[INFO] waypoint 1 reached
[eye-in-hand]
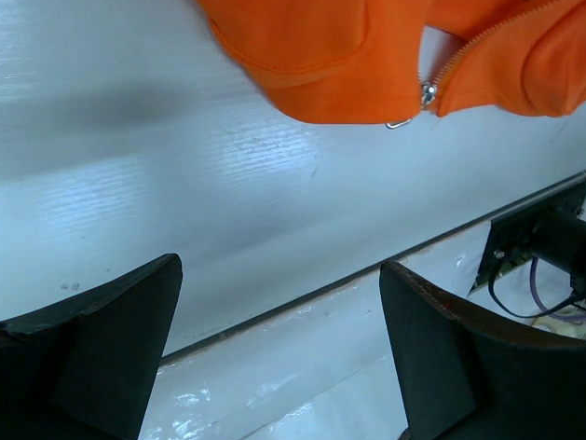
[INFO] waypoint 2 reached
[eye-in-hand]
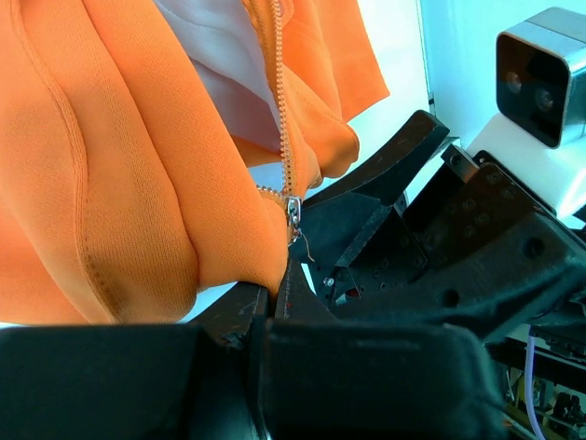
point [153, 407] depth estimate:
1.3 inches
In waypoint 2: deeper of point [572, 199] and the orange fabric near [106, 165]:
point [572, 199]
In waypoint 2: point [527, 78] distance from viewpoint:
5.7 inches
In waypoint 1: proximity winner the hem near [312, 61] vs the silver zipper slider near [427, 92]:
the hem
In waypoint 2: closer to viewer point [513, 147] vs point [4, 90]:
point [4, 90]
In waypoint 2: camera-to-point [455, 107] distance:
23.9 inches
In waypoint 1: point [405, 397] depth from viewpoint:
4.4 inches
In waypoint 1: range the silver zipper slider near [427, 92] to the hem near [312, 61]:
4.6 inches
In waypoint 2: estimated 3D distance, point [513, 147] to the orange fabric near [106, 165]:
6.5 inches
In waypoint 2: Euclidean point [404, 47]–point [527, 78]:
16.2 inches
